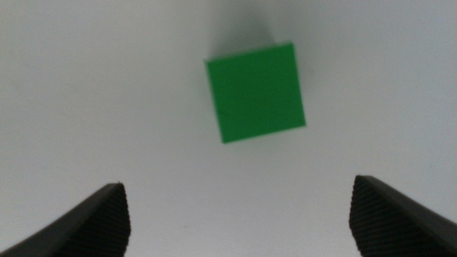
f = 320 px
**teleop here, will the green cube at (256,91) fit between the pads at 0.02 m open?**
no

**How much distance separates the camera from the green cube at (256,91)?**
0.173 m

